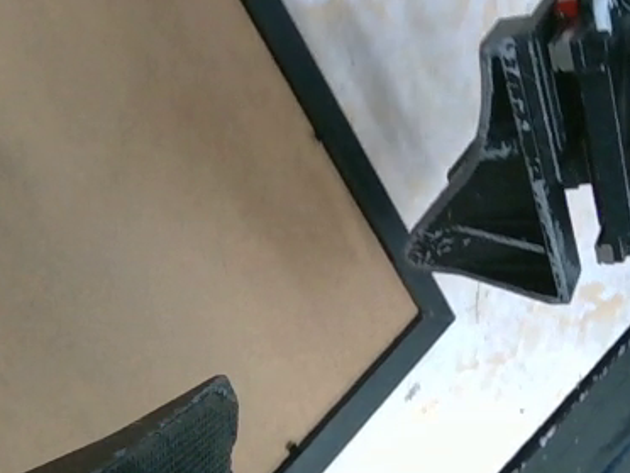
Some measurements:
Which one is less deep in the scene, point x=392, y=224 or point x=602, y=277?
Options: point x=392, y=224 | point x=602, y=277
Answer: point x=392, y=224
Which one is less deep in the scene, point x=329, y=156 or point x=432, y=36?
Options: point x=329, y=156 | point x=432, y=36
Answer: point x=329, y=156
Which one is less deep in the scene, point x=407, y=304 or point x=168, y=16?
Options: point x=168, y=16 | point x=407, y=304
Answer: point x=168, y=16
what is distance of point x=26, y=143 to the camera
Options: 27 cm | 51 cm
Answer: 27 cm
How distant is point x=392, y=224 from point x=329, y=156?
Options: 4 cm | 8 cm | 13 cm
Answer: 4 cm
